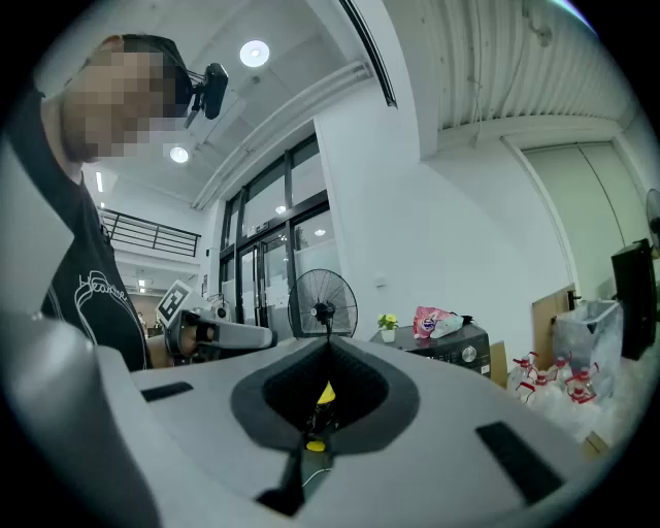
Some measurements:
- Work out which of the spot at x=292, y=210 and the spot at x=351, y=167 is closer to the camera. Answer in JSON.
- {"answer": "spot at x=351, y=167"}
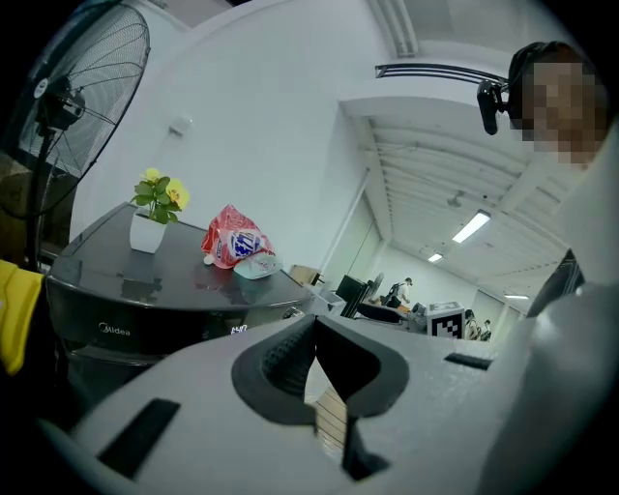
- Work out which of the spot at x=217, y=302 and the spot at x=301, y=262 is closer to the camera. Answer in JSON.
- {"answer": "spot at x=217, y=302"}
